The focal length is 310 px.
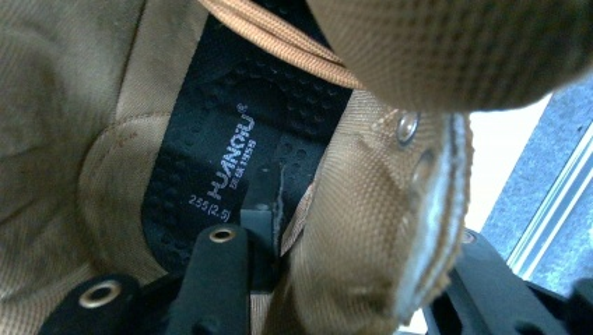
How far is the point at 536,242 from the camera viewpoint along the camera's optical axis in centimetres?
97.1

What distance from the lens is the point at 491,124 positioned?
193mm

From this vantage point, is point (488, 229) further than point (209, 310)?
Yes

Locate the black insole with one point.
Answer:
(224, 152)

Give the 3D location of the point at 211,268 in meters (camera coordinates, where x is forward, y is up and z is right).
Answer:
(0.061, -0.020, -0.017)

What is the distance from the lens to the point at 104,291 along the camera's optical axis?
5.7 centimetres

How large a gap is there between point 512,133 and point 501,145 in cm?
1.2

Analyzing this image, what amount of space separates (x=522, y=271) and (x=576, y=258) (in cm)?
16.7

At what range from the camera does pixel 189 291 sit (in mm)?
55

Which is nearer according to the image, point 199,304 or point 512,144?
point 199,304

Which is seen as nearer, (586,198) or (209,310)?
(209,310)

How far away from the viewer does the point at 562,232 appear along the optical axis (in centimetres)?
95.8

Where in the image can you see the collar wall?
(364, 265)

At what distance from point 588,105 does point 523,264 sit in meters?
0.519

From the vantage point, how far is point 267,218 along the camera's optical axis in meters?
0.076

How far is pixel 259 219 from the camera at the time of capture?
0.076 metres

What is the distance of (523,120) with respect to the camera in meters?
0.198

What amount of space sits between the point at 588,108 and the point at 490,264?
1.143m

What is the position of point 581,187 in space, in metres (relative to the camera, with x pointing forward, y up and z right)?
(0.933, -0.064, 0.880)
